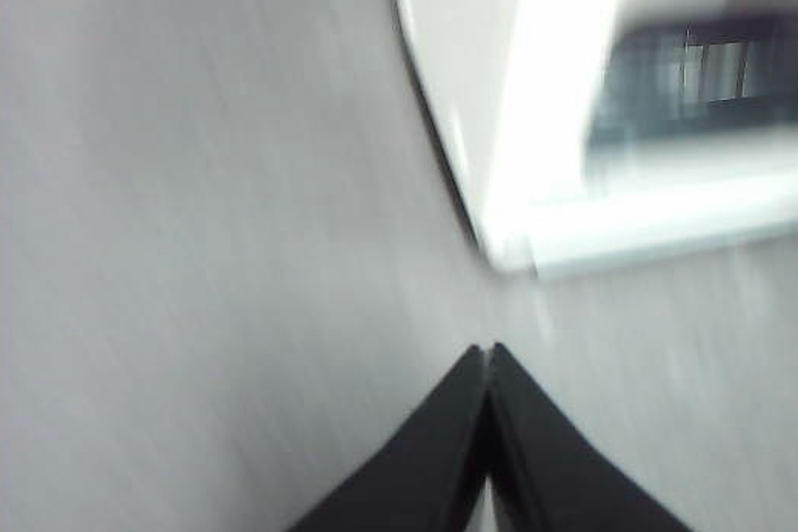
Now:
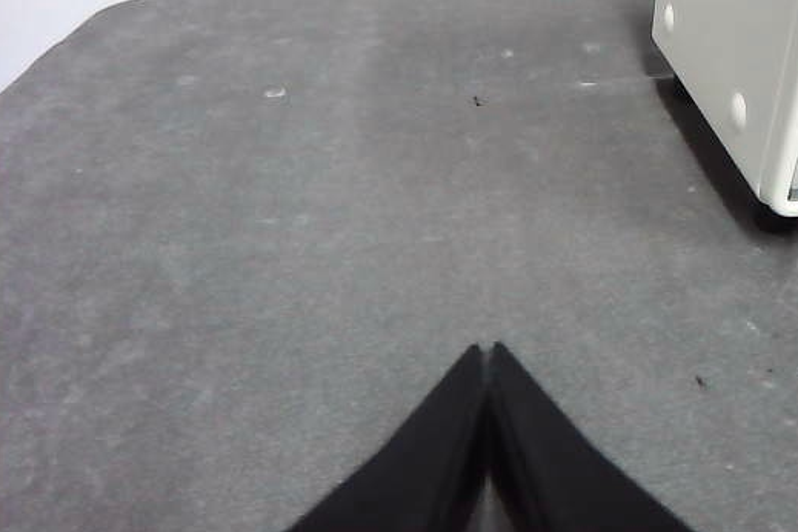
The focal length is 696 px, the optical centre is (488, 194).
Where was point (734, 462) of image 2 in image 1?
hidden
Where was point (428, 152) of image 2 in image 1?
[163, 166]
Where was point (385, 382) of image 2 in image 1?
[117, 465]
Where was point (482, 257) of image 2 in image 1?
[219, 303]
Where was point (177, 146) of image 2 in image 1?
out of view
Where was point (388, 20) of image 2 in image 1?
out of view
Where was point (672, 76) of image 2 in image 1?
hidden
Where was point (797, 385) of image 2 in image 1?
hidden
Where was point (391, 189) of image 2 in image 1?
[121, 220]
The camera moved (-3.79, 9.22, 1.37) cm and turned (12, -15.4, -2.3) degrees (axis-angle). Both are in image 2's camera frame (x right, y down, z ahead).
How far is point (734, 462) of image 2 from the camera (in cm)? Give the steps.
Same point in image 1: hidden, so can't triangulate
Depth ≈ 23.6 cm
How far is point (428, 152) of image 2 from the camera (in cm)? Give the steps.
Same point in image 1: (163, 166)
Lens distortion: small
Without the rotation = (163, 166) rotated by (-12, 15.4, 2.3) degrees = (366, 301)
Parallax in y = 301 - 152 = 149 px
Pixels from centre = 301 - 194 = 107 px
Depth = (focal length · move down - pixels from centre · move ahead) / parallax = (696 · 9.22 - 107 · 1.37) / 149 = (6417.12 - 146.59) / 149 = 6270.53 / 149 = 42.1 cm
